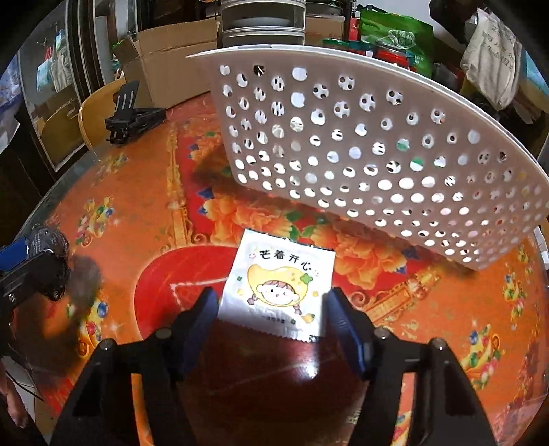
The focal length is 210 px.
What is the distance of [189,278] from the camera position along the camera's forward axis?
0.461ft

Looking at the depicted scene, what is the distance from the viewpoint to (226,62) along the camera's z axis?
0.282 ft

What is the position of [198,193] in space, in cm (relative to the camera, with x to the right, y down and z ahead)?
(-7.0, -4.1, 19.2)

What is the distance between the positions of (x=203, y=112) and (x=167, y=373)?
0.397m

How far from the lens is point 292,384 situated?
100mm

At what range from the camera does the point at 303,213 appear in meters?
0.175

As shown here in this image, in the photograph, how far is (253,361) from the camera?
4.27 inches

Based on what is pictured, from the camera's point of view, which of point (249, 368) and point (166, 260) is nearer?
point (249, 368)

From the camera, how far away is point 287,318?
122mm

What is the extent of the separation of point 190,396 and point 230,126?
17.6 centimetres

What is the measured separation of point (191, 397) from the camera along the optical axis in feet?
0.304

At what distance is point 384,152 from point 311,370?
0.129 meters

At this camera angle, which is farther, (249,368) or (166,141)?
(166,141)

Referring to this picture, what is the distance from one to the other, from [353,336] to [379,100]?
104 mm

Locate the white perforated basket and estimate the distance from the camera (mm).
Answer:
(360,154), 102 mm

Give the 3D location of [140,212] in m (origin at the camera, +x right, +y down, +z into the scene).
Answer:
(-0.129, -0.023, 0.179)

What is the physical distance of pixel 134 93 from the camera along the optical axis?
0.769 feet

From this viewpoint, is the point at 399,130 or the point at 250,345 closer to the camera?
the point at 399,130

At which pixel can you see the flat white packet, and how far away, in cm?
[280,281], 13.4 cm
